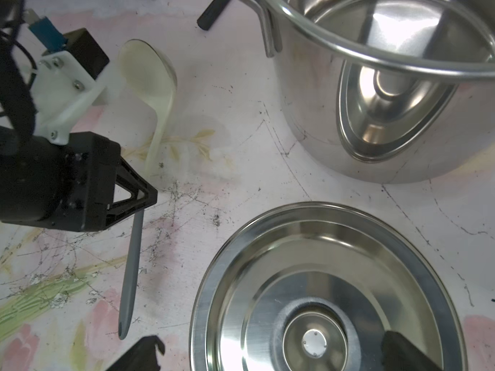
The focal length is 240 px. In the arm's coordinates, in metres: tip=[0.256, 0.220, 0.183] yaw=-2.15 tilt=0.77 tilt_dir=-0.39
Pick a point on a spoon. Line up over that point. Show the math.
Spoon: pixel (130, 259)
Spot straight below the gripper: (297, 309)
Gap right in the image ≈ -0.187 m
Gap up in the image ≈ 0.046 m
Image right, in the arm's axes = (cos(yaw), sin(yaw)) = (cos(-2.15), sin(-2.15)) = (-0.547, -0.837)
Image up, in the arm's axes = (-sin(yaw), cos(yaw)) = (0.837, -0.547)
Move = gap right * image right + gap up * image up = -0.187 * (-0.547, -0.837) + 0.046 * (0.837, -0.547) = (0.141, 0.131) m
Goal = tip + move = (0.256, 0.220) + (0.141, 0.131) = (0.397, 0.351) m
Length of the move = sqrt(0.141^2 + 0.131^2) = 0.192 m
Lined up before the move (within 0.02 m)? 0.192 >= 0.02, so no
